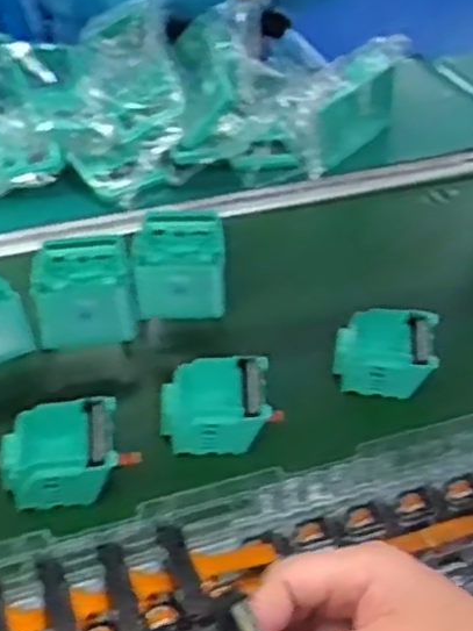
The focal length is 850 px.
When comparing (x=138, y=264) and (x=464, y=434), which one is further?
(x=138, y=264)

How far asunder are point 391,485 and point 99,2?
2.943 feet

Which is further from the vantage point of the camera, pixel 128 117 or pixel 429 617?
pixel 128 117

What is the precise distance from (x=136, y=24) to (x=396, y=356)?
58.4cm

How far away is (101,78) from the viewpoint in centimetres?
105.7

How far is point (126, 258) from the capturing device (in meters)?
0.827

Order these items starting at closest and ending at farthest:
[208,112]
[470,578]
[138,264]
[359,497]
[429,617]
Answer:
[429,617], [470,578], [359,497], [138,264], [208,112]

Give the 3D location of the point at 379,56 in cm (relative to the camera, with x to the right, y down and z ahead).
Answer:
(20.0, -35.9, 120.7)

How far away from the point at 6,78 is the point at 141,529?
748 millimetres

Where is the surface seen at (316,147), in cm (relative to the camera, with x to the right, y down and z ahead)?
(10.0, -20.7, 106.8)

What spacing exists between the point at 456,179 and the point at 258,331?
1.374 ft

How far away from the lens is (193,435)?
25.74 inches

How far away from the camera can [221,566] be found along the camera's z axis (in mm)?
457

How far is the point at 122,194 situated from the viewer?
38.41 inches

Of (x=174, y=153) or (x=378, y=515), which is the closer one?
(x=378, y=515)

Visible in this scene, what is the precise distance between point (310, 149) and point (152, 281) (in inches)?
14.81

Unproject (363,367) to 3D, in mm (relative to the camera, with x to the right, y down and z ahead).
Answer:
(109, 45, 723)

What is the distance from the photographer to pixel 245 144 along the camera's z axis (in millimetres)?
1047

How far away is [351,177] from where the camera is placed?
1035 mm

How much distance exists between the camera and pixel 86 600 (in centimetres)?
43.9

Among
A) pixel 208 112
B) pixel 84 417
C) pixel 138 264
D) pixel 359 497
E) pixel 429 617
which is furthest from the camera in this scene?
pixel 208 112

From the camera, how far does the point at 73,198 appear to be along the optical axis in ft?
3.312

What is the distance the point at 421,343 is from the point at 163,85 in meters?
0.480
